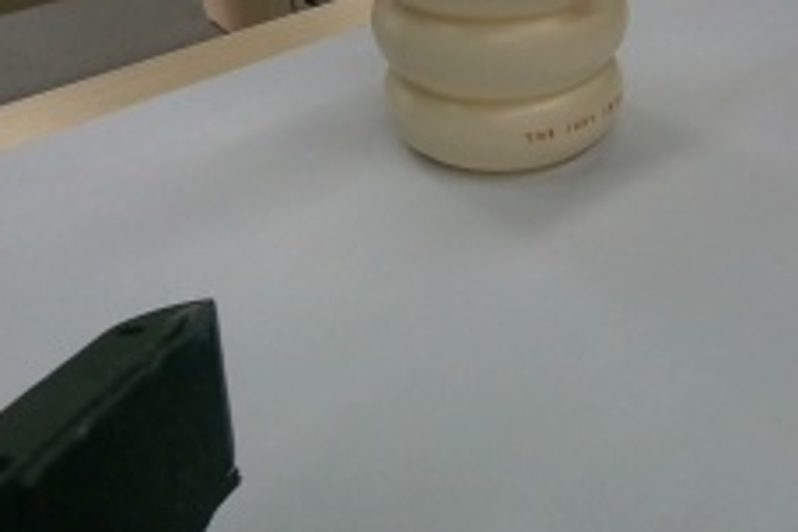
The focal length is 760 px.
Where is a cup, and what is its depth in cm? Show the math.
Pixel: (505, 15)
Edge pixels: (372, 17), (624, 17)
Size in the image = 624 - 372 = 252 px
Real size ≈ 9.7 cm
Depth = focal length * real size / size in the image = 760 * 9.7 / 252 = 29.3 cm
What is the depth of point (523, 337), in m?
0.25
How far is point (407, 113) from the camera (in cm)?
31.1
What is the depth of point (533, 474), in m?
0.21
